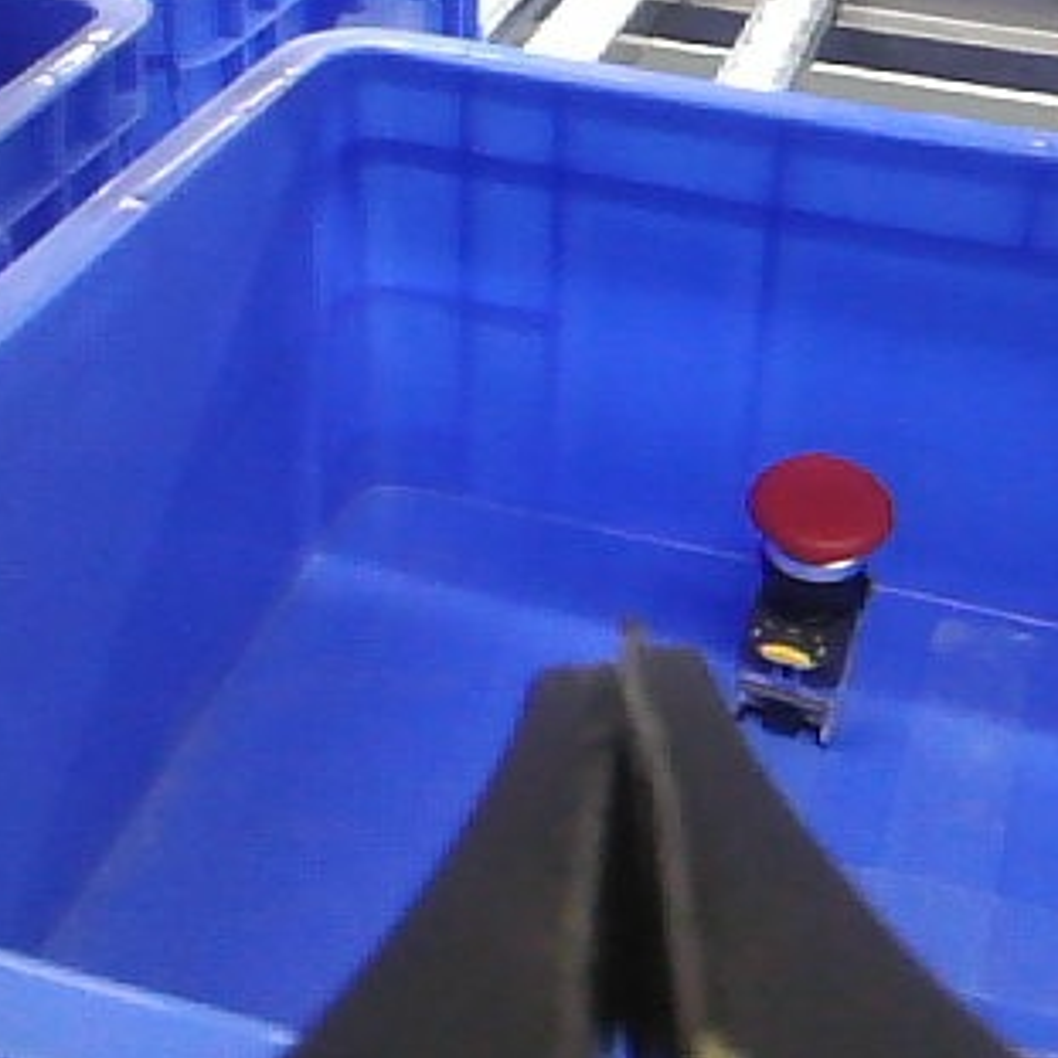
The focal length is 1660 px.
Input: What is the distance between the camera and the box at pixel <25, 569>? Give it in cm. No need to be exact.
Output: Maybe 34 centimetres.
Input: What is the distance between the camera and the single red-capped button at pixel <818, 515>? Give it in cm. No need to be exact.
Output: Maybe 42 centimetres.
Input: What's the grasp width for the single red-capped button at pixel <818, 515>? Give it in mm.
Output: Maybe 37 millimetres.
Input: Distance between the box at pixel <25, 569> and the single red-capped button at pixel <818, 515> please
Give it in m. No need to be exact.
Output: I'd say 0.19 metres.
